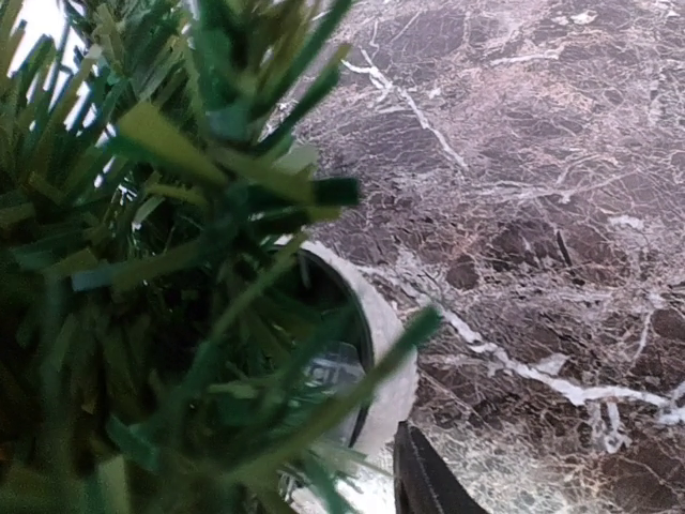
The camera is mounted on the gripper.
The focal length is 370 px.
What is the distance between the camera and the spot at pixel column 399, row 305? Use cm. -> 18
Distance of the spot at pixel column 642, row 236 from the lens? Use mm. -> 114
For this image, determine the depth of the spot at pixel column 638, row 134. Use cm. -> 12
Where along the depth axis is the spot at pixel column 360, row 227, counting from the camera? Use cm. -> 21
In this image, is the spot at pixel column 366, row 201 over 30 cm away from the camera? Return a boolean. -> False
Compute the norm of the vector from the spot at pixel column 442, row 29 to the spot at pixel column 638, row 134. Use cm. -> 15
